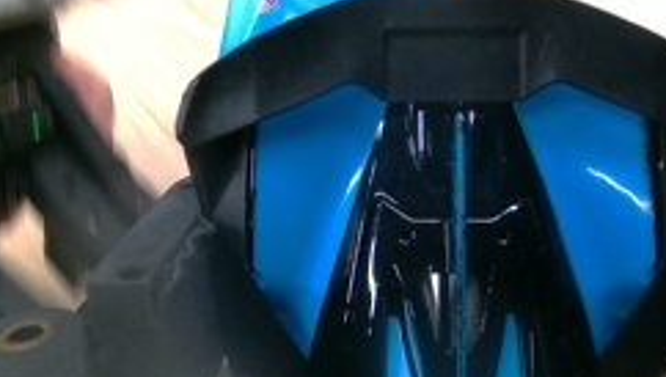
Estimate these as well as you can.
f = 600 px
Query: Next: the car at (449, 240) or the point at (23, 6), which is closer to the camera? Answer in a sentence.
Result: Between the car at (449, 240) and the point at (23, 6), the one that comes first in depth is the car at (449, 240).
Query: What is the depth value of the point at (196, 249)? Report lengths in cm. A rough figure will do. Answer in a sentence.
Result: The z-distance from the camera to the point at (196, 249) is 7 cm.
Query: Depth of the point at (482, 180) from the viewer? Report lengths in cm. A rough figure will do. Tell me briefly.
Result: The point at (482, 180) sits 7 cm from the camera.
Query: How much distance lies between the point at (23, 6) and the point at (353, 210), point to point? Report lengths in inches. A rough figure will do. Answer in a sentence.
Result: The point at (353, 210) lies at a distance from the point at (23, 6) of about 3 in.
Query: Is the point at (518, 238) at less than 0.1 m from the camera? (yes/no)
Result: Yes
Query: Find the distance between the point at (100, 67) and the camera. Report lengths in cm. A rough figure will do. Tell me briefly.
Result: The point at (100, 67) sits 41 cm from the camera.
